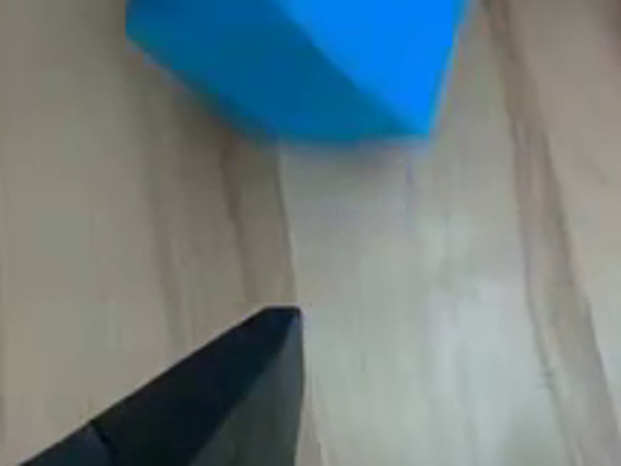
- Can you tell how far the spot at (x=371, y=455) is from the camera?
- 149 mm
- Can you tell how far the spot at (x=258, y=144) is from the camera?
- 166 mm
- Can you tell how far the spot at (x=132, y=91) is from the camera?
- 169 mm
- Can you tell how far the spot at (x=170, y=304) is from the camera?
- 157 mm
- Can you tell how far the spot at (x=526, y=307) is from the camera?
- 156 mm
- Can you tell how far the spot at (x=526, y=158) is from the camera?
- 164 mm
